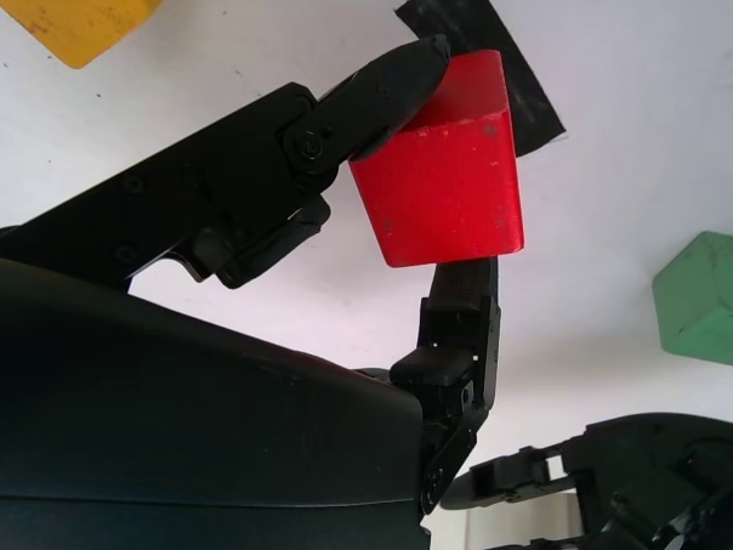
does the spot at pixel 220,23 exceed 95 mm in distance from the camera yes
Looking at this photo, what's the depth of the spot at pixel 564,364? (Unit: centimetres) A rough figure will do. 39 cm
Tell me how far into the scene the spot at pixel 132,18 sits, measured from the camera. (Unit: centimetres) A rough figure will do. 15 cm
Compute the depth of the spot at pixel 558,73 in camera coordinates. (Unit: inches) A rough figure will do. 7 in
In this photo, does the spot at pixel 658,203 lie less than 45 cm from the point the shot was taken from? yes
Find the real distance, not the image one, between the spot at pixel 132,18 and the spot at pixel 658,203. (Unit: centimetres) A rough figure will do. 23 cm
